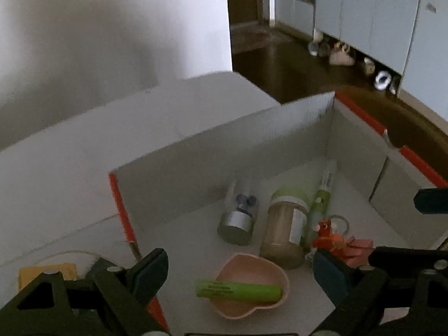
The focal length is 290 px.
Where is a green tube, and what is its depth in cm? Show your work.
Location: (223, 290)
Endpoints: (194, 288), (282, 294)
Size in the image = sqrt((282 - 194)^2 + (294 - 288)^2) = 88 px
Real size: about 7.8 cm
Depth = focal length * real size / size in the image = 290 * 7.8 / 88 = 25.7 cm
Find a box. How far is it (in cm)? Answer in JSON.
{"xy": [174, 190], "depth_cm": 29.8}
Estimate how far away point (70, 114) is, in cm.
104.6
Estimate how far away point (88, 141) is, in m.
0.438
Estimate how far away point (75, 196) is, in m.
0.362
